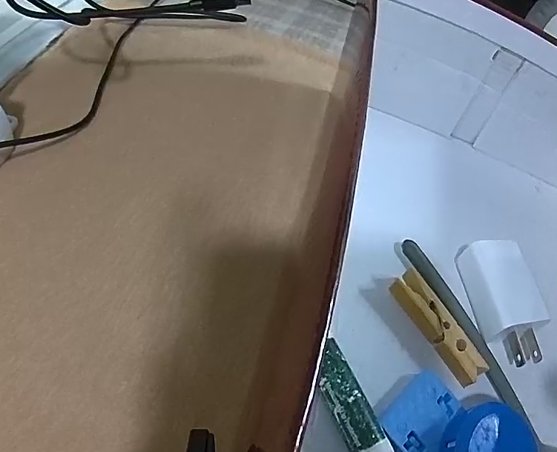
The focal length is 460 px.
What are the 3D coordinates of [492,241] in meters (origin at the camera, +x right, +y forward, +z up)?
(0.109, 0.216, -0.003)

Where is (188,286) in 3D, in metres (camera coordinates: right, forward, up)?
(-0.039, 0.194, -0.026)

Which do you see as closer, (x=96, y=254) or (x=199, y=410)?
(x=199, y=410)

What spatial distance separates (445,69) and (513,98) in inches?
1.90

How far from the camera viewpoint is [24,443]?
14.0cm

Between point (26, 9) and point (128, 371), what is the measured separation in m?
0.289

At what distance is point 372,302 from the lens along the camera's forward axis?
0.669ft

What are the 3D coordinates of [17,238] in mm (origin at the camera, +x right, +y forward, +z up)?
(-123, 193, -1)

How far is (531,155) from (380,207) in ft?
0.453

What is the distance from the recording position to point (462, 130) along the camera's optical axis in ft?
0.947

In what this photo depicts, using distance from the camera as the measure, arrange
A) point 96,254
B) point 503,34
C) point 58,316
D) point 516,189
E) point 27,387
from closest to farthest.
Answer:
point 27,387
point 58,316
point 96,254
point 503,34
point 516,189

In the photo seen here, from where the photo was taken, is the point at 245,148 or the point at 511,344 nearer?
the point at 511,344

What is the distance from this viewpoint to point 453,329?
191mm

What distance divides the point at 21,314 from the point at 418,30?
25.7 centimetres

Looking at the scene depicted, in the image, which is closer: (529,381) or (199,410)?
(199,410)

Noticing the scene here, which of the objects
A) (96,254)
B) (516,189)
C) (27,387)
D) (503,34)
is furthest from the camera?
(516,189)

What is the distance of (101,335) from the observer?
0.568ft

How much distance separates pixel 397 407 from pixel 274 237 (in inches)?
3.81

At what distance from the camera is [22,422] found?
145mm

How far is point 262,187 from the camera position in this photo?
0.235 meters

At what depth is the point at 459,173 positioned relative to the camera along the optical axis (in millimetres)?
273

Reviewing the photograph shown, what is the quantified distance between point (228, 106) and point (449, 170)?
0.461 feet

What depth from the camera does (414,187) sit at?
0.256m
